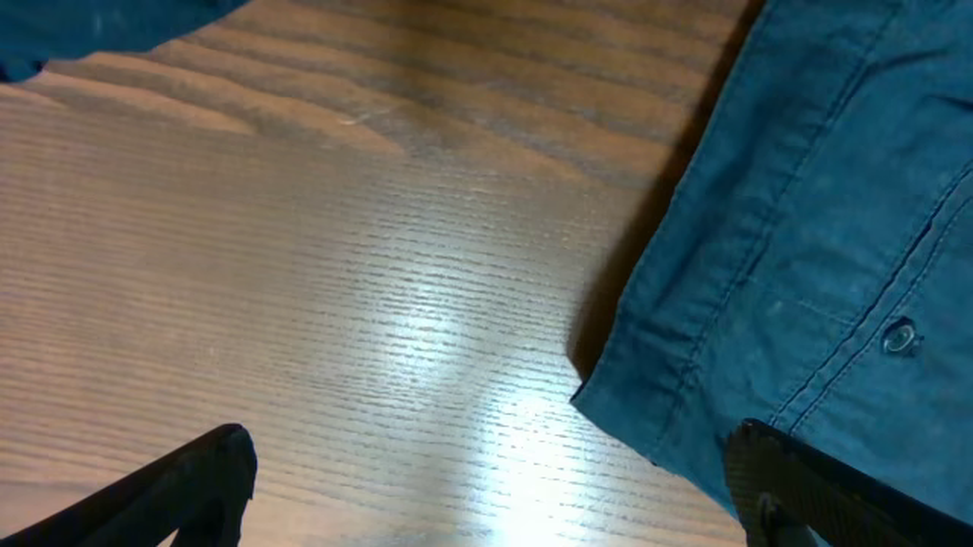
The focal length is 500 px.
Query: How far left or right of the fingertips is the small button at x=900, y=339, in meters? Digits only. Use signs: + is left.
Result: -0.171
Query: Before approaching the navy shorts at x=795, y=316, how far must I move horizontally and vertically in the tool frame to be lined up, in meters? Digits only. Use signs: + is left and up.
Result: -0.124, -0.031
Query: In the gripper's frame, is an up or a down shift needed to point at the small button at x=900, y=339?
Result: down
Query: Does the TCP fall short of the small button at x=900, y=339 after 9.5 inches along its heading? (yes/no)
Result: No
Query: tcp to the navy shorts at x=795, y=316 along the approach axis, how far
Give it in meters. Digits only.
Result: 0.101
